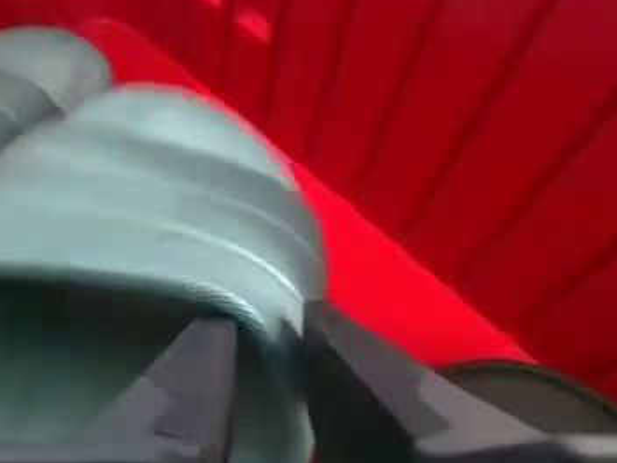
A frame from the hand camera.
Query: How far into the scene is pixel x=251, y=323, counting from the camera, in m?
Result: 0.097
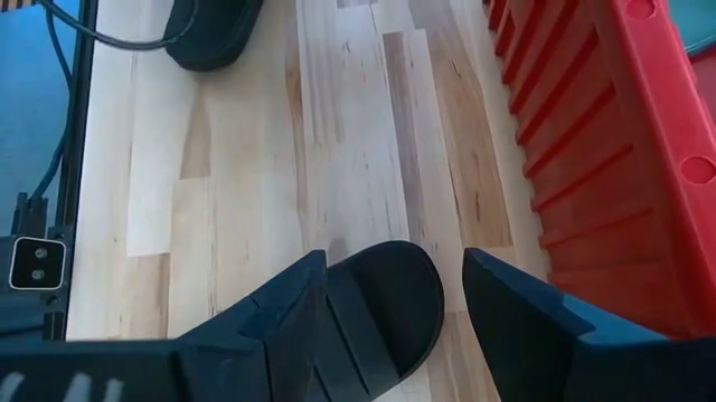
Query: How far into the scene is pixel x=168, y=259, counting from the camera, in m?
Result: 0.327
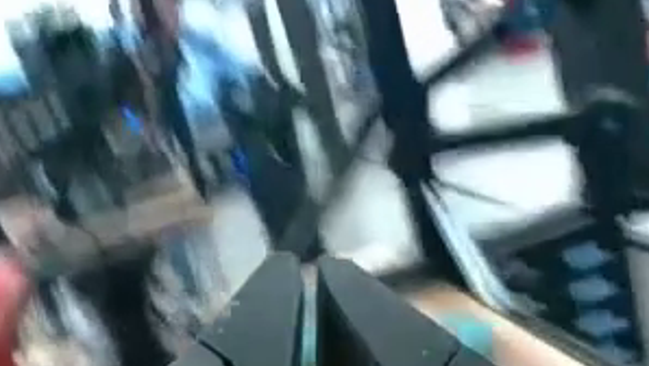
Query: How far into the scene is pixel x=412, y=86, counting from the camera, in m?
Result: 0.802
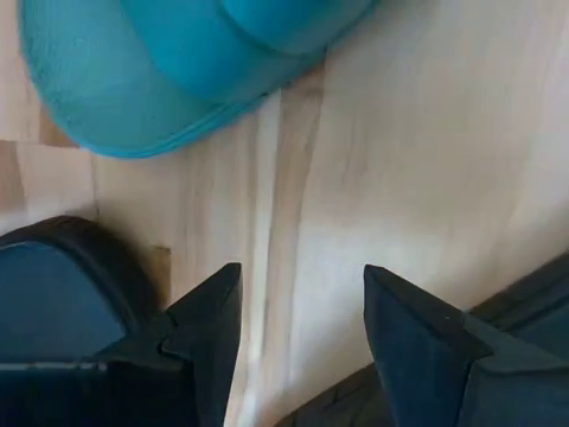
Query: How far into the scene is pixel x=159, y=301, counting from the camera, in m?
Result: 0.186
